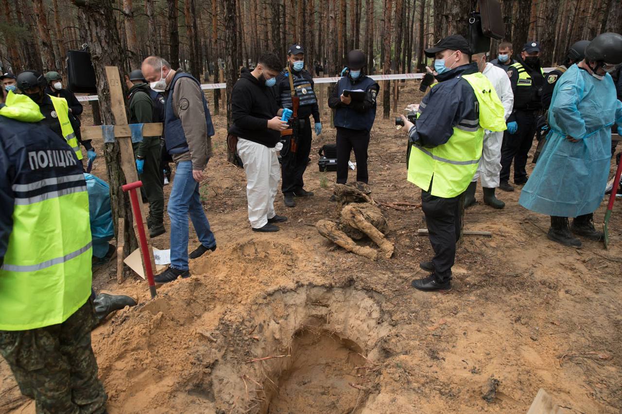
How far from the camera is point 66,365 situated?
228 centimetres

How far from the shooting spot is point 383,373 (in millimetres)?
2947

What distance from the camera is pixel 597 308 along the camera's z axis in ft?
11.3

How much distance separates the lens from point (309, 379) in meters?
3.88

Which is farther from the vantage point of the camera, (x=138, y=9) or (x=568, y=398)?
(x=138, y=9)

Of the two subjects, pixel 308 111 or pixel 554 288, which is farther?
pixel 308 111

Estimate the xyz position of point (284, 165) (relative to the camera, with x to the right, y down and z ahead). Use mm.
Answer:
(-413, -629, 6043)

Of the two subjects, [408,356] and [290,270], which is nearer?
[408,356]

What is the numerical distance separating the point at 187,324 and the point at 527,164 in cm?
716

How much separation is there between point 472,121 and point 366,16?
1998 cm

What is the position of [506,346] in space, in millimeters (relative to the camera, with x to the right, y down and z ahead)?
(1501, 1068, 3025)

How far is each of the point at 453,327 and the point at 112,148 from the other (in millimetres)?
3588

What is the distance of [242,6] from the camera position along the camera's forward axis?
1495 inches

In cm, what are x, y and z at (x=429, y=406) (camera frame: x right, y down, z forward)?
(79, 133, 262)

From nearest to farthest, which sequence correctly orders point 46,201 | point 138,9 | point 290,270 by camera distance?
1. point 46,201
2. point 290,270
3. point 138,9

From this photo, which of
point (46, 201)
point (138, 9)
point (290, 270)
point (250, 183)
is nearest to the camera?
point (46, 201)

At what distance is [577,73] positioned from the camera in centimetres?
404

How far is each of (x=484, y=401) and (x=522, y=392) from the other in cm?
26

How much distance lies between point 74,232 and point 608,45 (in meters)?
4.82

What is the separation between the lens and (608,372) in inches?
109

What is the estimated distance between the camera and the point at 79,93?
4.06 m

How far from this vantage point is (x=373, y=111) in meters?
5.80

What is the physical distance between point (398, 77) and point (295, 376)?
1015 cm
